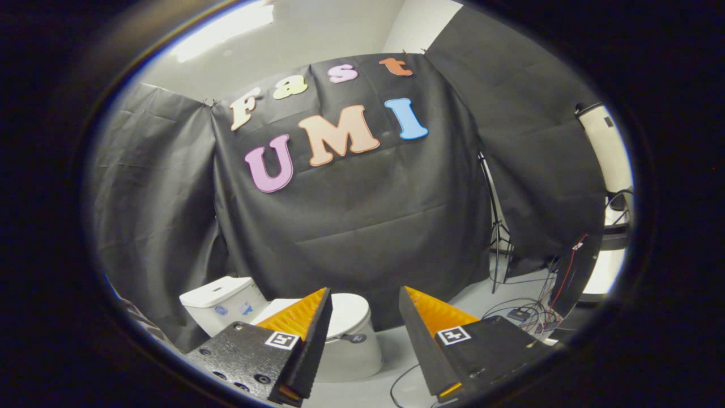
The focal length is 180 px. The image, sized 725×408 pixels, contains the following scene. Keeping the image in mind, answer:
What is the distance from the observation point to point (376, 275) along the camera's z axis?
743mm

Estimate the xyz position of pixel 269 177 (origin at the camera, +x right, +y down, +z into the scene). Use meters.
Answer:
(-0.477, -0.173, 0.788)

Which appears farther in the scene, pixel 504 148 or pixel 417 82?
pixel 417 82

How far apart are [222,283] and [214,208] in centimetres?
47.8

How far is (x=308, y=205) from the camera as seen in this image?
77.1 cm

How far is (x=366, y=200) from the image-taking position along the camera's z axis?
76.9 centimetres

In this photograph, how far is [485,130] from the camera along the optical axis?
72.8 centimetres

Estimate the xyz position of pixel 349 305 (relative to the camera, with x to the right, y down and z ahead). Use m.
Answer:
(-0.054, 0.328, 0.460)

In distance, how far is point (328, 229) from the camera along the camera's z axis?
29.79 inches

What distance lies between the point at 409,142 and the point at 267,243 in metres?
0.871

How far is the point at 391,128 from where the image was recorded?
0.789 metres

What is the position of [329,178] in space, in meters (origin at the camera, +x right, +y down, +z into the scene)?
(-0.168, -0.146, 0.777)

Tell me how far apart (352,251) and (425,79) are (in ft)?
3.921

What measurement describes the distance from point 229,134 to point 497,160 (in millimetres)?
1602

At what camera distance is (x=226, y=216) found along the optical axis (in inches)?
28.70

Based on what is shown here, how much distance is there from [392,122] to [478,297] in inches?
44.52

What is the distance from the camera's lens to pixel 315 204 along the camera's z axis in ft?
2.528

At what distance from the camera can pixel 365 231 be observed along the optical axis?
2.473 feet

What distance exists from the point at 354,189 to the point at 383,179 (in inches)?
5.27
